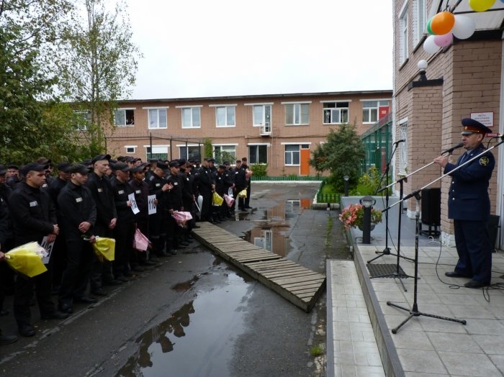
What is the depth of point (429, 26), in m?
5.803
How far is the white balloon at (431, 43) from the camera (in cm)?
684.4
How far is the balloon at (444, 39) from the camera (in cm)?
642.2
